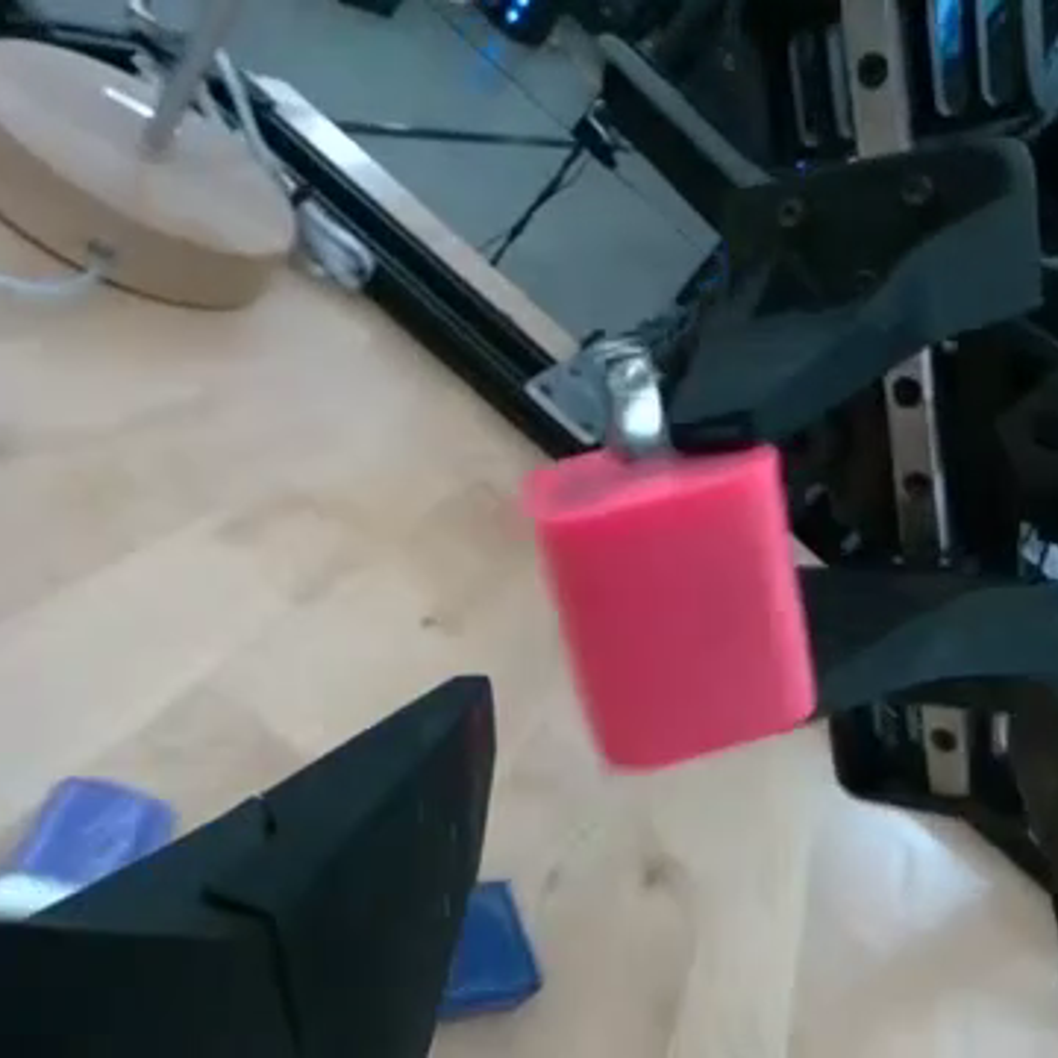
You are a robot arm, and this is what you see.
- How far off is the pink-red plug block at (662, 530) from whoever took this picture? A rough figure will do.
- About 12 centimetres
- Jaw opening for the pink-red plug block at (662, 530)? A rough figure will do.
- About 3 centimetres
